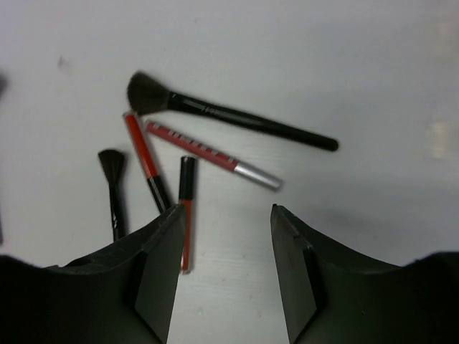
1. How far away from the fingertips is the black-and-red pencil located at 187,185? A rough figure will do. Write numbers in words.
ten centimetres
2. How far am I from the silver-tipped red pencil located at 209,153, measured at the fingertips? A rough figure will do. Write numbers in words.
ten centimetres
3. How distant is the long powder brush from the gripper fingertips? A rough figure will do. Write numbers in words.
eleven centimetres
